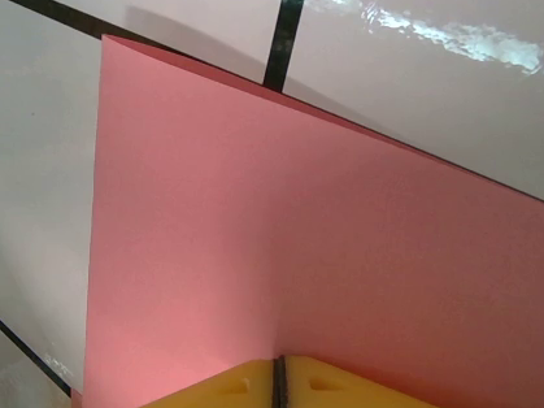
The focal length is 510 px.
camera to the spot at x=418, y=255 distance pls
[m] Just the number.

0.074

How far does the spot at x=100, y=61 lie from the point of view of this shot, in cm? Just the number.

10.4

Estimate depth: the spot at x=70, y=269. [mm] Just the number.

129

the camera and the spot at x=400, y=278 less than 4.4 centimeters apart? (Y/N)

N

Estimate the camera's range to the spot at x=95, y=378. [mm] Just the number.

130

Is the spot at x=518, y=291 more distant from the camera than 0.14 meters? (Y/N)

N

